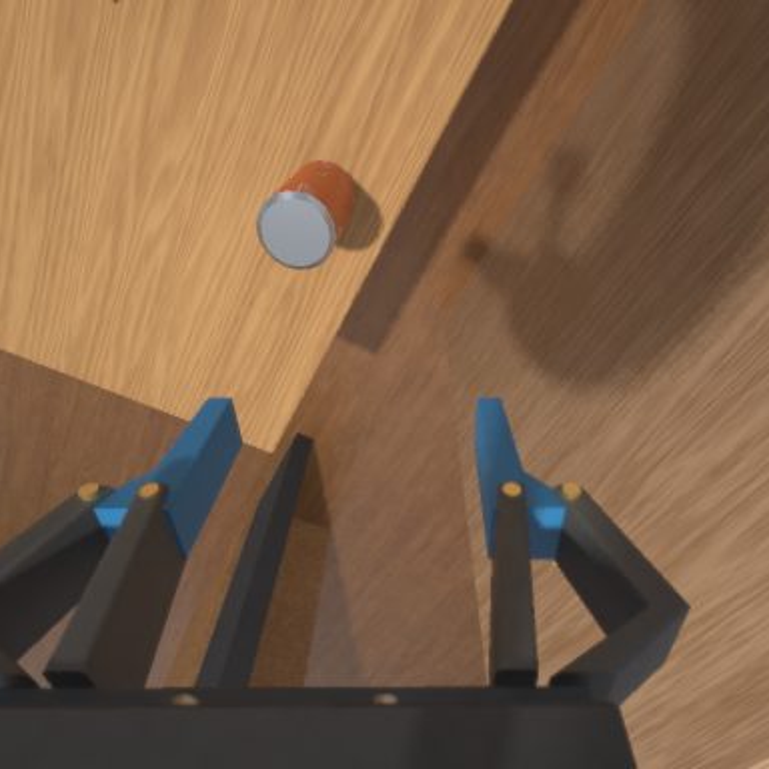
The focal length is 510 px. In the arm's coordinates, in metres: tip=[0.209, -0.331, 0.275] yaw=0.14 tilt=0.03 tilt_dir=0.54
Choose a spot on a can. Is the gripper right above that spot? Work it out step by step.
Can: pixel (305, 215)
Where the gripper would land: (391, 199)
Error right in the image ~ -0.051 m
Error up in the image ~ 0.018 m (as if seen from straight overhead; perspective puts the point's pixel below the landing spot)
Image right, in the arm's axes = (cos(yaw), sin(yaw)) = (cos(0.14), sin(0.14)) = (0.990, 0.140)
Image up, in the arm's axes = (-sin(yaw), cos(yaw)) = (-0.140, 0.990)
Move = error right * image right + error up * image up = -0.051 * (0.990, 0.140) + 0.018 * (-0.140, 0.990) = (-0.053, 0.011) m
New position = tip + move = (0.209, -0.331) + (-0.053, 0.011) = (0.156, -0.320) m
Length of the move = sqrt((-0.053)**2 + 0.011**2) = 0.054 m
Lined up (within 0.02 m)? 0.054 >= 0.02, so no
